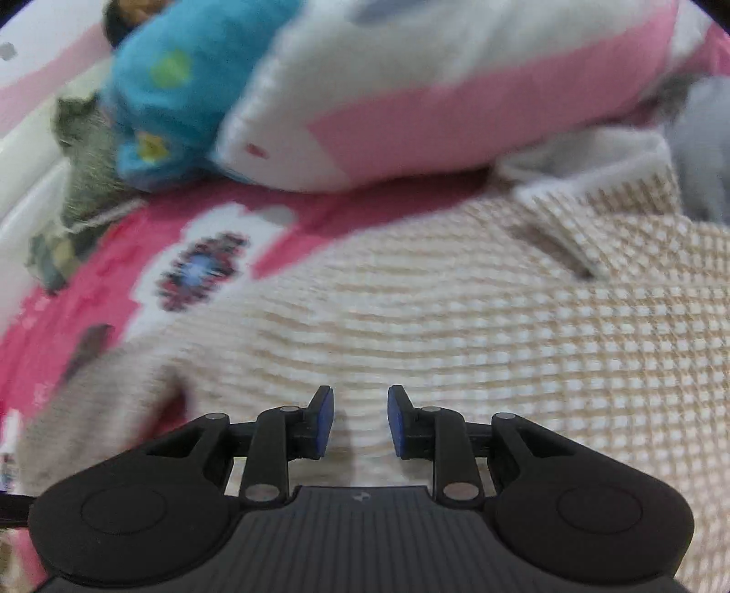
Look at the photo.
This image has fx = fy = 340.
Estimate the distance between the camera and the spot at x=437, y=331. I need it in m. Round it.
It's about 0.18 meters away.
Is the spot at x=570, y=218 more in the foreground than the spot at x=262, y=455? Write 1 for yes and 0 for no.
0
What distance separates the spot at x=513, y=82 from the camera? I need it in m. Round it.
0.17 meters or so.
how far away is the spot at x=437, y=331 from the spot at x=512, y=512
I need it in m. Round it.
It's about 0.14 meters.
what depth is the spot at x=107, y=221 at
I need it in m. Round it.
Estimated at 0.57 meters.
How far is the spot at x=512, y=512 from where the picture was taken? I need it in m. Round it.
The camera is 0.05 meters from the spot at x=512, y=512.
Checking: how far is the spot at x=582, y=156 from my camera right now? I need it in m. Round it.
That's 0.20 meters.
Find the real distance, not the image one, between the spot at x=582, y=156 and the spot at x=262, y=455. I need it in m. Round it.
~0.28 meters
